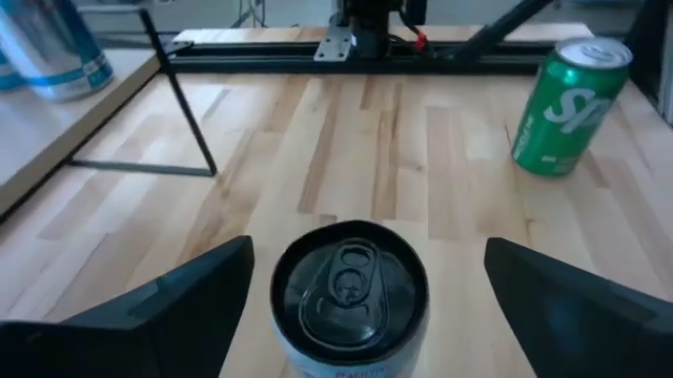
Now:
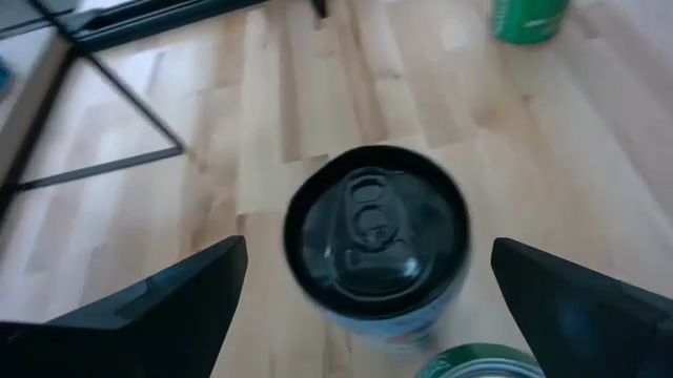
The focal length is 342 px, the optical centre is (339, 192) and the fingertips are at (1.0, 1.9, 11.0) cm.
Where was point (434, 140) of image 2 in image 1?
[434, 232]
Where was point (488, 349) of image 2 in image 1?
out of view
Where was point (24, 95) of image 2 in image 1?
[114, 93]
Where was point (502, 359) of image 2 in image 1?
out of view
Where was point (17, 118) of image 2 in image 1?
[101, 109]
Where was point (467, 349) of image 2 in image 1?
out of view
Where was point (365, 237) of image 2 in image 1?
[339, 293]
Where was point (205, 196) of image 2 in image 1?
[217, 220]
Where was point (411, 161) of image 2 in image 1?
[399, 247]
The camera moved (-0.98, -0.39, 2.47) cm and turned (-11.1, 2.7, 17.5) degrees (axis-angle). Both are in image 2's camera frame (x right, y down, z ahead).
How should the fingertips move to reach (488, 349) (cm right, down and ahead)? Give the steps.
Same point in image 1: out of view, so can't triangulate
Estimated depth ≈ 11.5 cm
Right of the camera = (x − centre x) × depth / focal length = (488 − 339) × 11.5 / 342 = 5.0 cm
Down from the camera = (y − centre y) × depth / focal length = (349 − 192) × 11.5 / 342 = 5.3 cm
From the fingertips = (right, down, depth) − fingertips = (5.0, 5.3, 11.5) − (1.0, 1.9, 11.0) = (4.0, 3.4, 0.5) cm
Would the fingertips close on that exact spot? no
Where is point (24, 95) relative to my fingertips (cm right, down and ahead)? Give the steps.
Same point in image 1: (114, 93)
Lens distortion: small
With the camera's turn undone = (114, 93) rotated by (11.1, -2.7, -17.5) degrees = (44, 97)
Disparity in x = 44 − 24 = 20 px
Pixels from centre = 44 − 339 = -295 px
Depth = (focal length × move right − pixels from centre × move ahead) / disparity = (342 × (-0.98) − (-295) × 2.47) / 20 = (-335.16 − (-728.65)) / 20 = 393.49 / 20 = 19.7 cm
Right of the camera ≈ -18.4 cm
Down from the camera ≈ -5.7 cm
From the fingertips = (right, down, depth) − fingertips = (-18.4, -5.7, 19.7) − (1.0, 1.9, 11.0) = (-19.4, -7.6, 8.7) cm
Would the fingertips close on that exact spot? no
